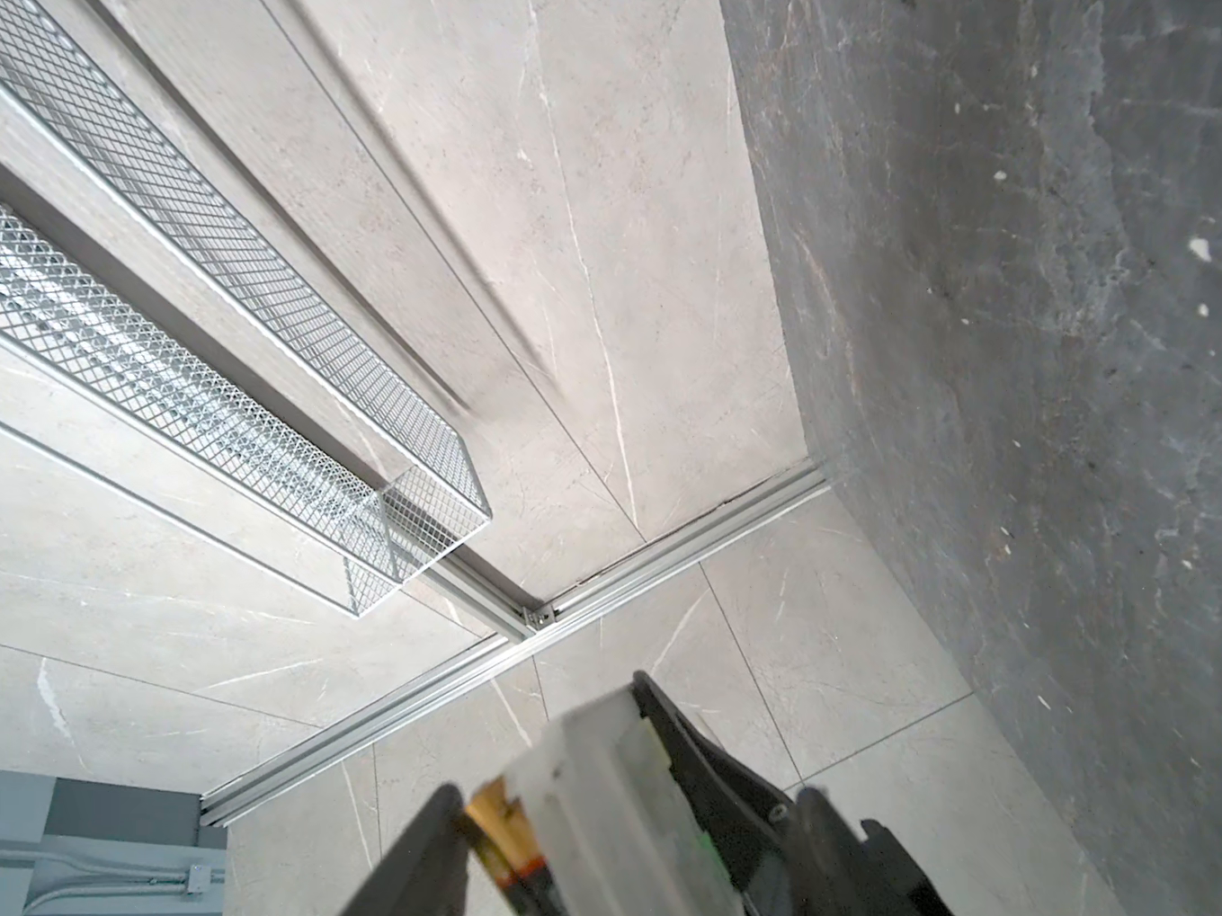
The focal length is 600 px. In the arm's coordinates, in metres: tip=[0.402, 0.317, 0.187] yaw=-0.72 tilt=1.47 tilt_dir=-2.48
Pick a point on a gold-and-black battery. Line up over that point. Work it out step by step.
Gold-and-black battery: at (501, 830)
Spot straight below the gripper: right of the image
Gap right in the image ≈ -0.018 m
Gap up in the image ≈ 0.016 m
Image right, in the arm's axes = (cos(yaw), sin(yaw)) = (cos(-0.72), sin(-0.72)) = (0.752, -0.659)
Image up, in the arm's axes = (-sin(yaw), cos(yaw)) = (0.659, 0.752)
Move = gap right * image right + gap up * image up = -0.018 * (0.752, -0.659) + 0.016 * (0.659, 0.752) = (-0.003, 0.024) m
Goal = tip + move = (0.402, 0.317) + (-0.003, 0.024) = (0.399, 0.341) m
Length of the move = sqrt((-0.003)^2 + 0.024^2) = 0.024 m
Lined up already (within 0.02 m)? 0.024 >= 0.02, so no
